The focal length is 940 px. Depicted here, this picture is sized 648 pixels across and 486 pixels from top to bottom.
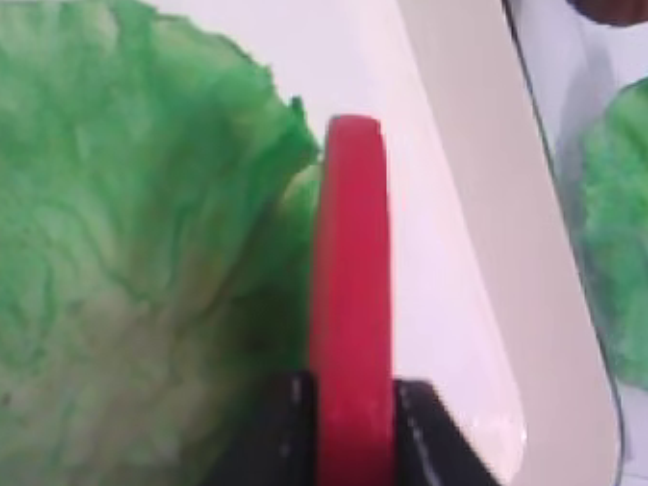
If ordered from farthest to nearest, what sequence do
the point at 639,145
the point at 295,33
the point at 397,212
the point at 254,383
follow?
1. the point at 639,145
2. the point at 397,212
3. the point at 295,33
4. the point at 254,383

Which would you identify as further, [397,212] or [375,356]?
[397,212]

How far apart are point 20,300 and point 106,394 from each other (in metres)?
0.022

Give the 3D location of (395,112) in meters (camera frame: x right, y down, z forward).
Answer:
(0.017, -0.031, 0.225)

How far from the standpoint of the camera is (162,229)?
16.2 centimetres

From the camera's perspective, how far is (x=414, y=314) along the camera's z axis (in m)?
0.230

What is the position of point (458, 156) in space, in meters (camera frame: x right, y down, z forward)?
(0.034, -0.022, 0.234)

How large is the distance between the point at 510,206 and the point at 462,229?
0.57 inches

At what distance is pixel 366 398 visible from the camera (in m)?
0.098

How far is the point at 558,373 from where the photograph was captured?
0.248m

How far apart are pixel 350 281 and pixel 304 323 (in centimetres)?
7.6

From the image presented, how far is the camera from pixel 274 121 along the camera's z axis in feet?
0.568

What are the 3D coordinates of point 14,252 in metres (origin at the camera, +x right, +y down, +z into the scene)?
(-0.047, 0.001, 0.146)

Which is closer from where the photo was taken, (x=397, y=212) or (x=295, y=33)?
(x=295, y=33)

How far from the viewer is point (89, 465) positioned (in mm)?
155

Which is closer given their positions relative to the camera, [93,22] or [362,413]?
[362,413]

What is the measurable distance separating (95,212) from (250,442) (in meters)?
0.068

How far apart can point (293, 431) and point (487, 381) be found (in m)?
0.156

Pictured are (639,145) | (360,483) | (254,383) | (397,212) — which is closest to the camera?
(360,483)

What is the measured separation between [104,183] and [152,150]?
0.010 m

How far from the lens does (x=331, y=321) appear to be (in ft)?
0.337

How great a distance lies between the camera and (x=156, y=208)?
161 mm

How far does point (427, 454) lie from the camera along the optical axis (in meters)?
0.096
